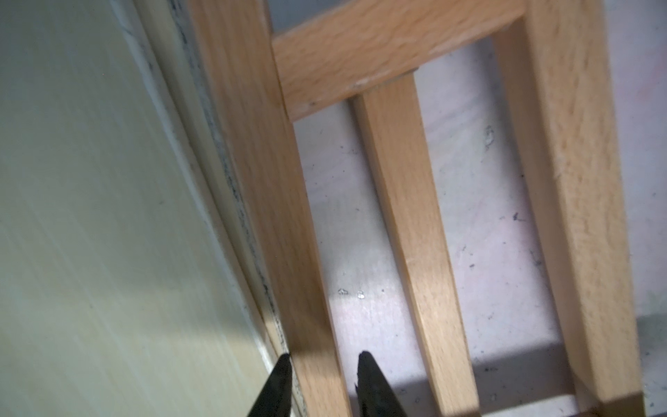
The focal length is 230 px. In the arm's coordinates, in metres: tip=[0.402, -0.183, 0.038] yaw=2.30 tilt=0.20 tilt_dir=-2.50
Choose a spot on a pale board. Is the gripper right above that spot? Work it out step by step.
Pale board: pixel (90, 217)
Going straight down, the gripper lands at: (326, 355)
Gap right in the picture ~ -0.091 m
Gap up in the picture ~ 0.053 m
Picture right, in the arm's axes = (cos(yaw), sin(yaw)) = (cos(2.30), sin(2.30)) = (-0.666, 0.746)
Picture up, in the arm's axes = (-sin(yaw), cos(yaw)) = (-0.746, -0.666)
Move = gap right * picture right + gap up * picture up = -0.091 * (-0.666, 0.746) + 0.053 * (-0.746, -0.666) = (0.021, -0.103) m
New position = tip + move = (0.402, -0.183) + (0.021, -0.103) = (0.423, -0.286) m
Distance to move = sqrt(0.021**2 + (-0.103)**2) = 0.105 m
Lined up (within 0.02 m)? 0.105 >= 0.02, so no
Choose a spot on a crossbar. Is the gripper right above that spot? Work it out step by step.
Crossbar: pixel (379, 54)
Going straight down, the gripper lands at: (326, 355)
Gap right in the picture ~ 0.016 m
Gap up in the picture ~ 0.100 m
Picture right, in the arm's axes = (cos(yaw), sin(yaw)) = (cos(2.30), sin(2.30)) = (-0.666, 0.746)
Picture up, in the arm's axes = (-sin(yaw), cos(yaw)) = (-0.746, -0.666)
Move = gap right * picture right + gap up * picture up = 0.016 * (-0.666, 0.746) + 0.100 * (-0.746, -0.666) = (-0.085, -0.055) m
New position = tip + move = (0.402, -0.183) + (-0.085, -0.055) = (0.317, -0.238) m
Distance to move = sqrt((-0.085)**2 + (-0.055)**2) = 0.101 m
Lined up (within 0.02 m)? 0.101 >= 0.02, so no
